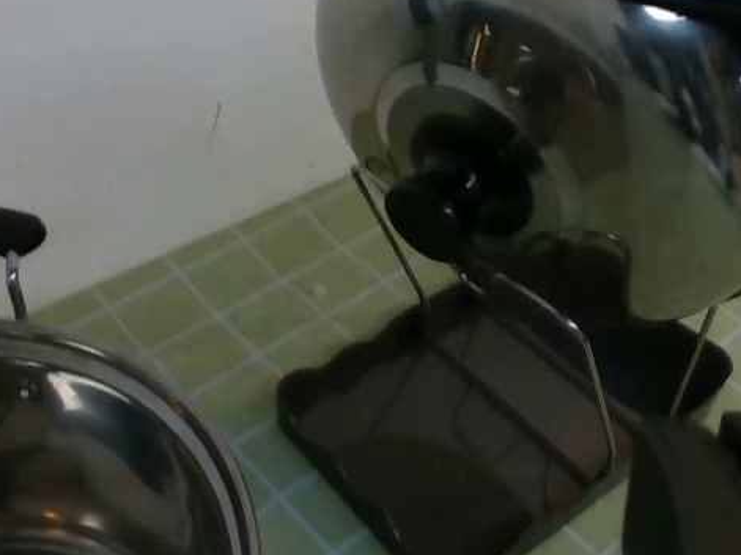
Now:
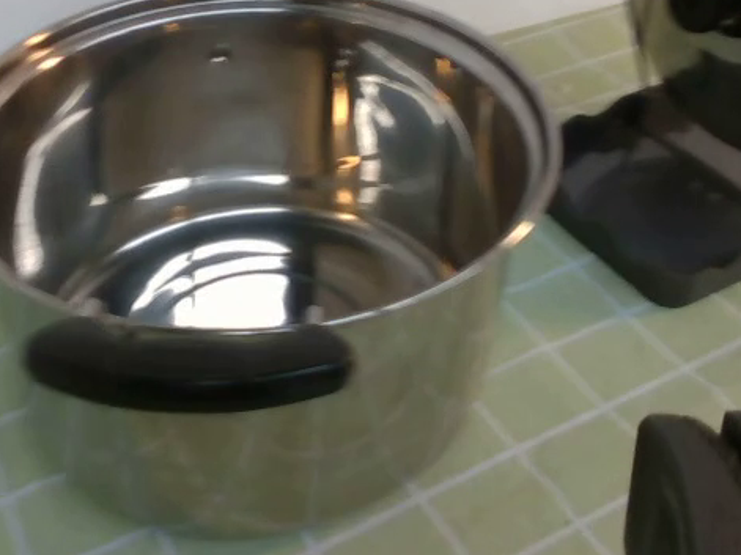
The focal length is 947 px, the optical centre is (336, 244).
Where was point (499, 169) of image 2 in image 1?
[215, 549]
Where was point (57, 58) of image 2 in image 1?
out of view
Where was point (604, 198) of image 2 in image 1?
[366, 442]
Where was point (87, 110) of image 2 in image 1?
out of view
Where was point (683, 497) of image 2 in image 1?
on the gripper
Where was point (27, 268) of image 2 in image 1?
out of view
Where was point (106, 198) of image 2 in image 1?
out of view
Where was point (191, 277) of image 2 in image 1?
out of view
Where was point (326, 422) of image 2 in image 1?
out of view
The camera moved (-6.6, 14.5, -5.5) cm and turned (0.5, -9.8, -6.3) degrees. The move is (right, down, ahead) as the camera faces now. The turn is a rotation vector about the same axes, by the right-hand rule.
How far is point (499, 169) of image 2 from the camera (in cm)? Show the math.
Same point in image 1: (215, 549)
Lens distortion: small
Corrected for the turn = (215, 549) rotated by (-0.5, 9.8, 6.3) degrees = (344, 549)
Shift in y = 549 − 169 = 380 px
Pixels from centre = 549 − 244 = 305 px
Depth = (focal length × move down − pixels from centre × move ahead) ÷ shift = (947 × 14.5 − 305 × (-5.5)) ÷ 380 = (13731.5 − (-1677.5)) ÷ 380 = 15409 ÷ 380 = 40.5 cm
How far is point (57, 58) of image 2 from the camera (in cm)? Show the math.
Same point in image 1: out of view, so can't triangulate
Depth ≈ 42.3 cm
